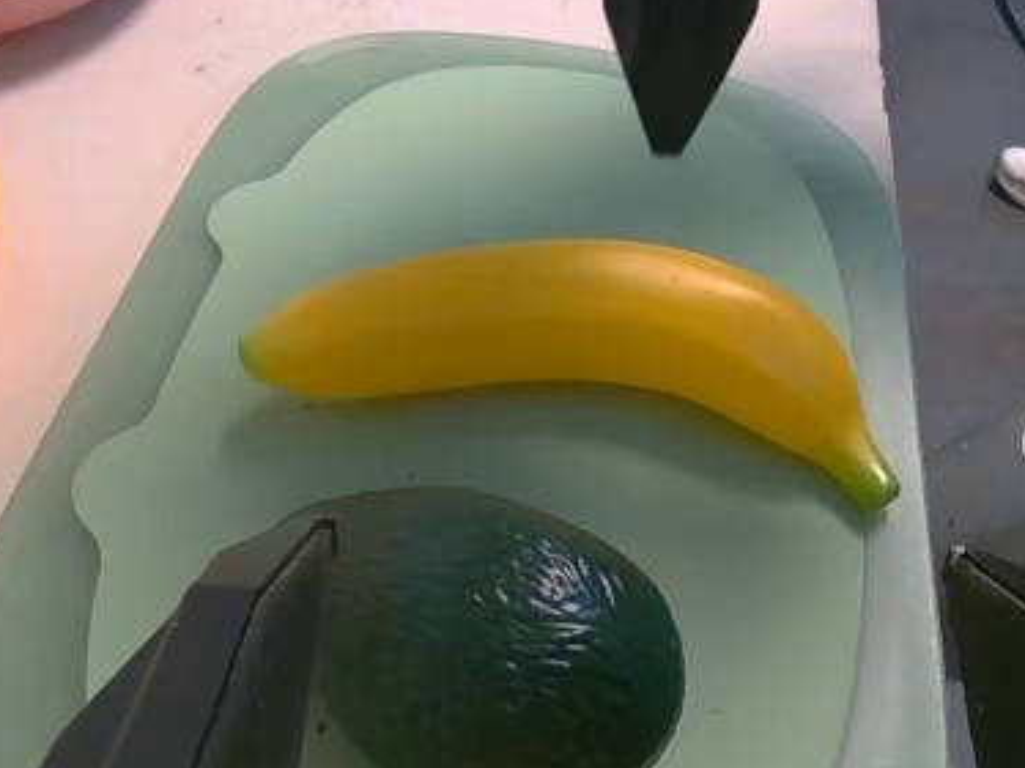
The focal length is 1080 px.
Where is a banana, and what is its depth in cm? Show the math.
Location: (664, 319)
Edge pixels: (316, 288), (859, 396)
Apparent span = √((859 - 316)² + (396 - 288)²) = 554 px
Real span ≈ 12.9 cm
Depth = focal length × real span / apparent span = 1080 × 12.9 / 554 = 25.1 cm
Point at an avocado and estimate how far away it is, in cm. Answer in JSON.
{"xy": [500, 648], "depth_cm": 16.6}
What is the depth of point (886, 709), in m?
0.222
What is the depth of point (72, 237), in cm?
30.2
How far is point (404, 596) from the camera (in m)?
0.175
